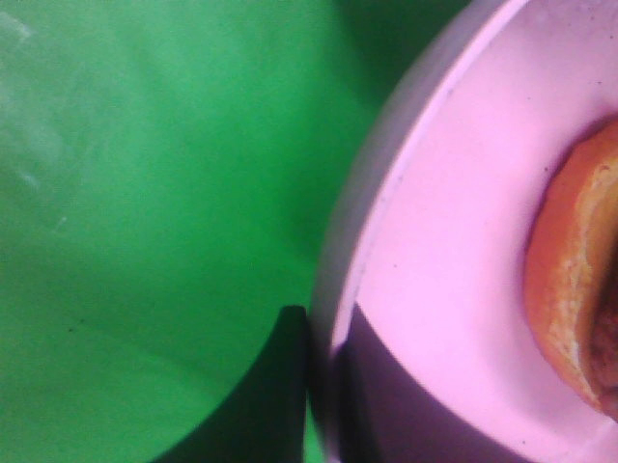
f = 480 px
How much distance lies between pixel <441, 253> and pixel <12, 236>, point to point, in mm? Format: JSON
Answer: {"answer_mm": 142}
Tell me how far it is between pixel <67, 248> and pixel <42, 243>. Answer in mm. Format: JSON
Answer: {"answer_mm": 8}
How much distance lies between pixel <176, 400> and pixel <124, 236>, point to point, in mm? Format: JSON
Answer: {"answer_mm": 90}
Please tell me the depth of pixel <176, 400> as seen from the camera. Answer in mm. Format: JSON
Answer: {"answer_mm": 228}
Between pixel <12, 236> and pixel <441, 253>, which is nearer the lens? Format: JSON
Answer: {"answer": "pixel <441, 253>"}
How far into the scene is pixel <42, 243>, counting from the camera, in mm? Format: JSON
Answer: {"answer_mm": 172}
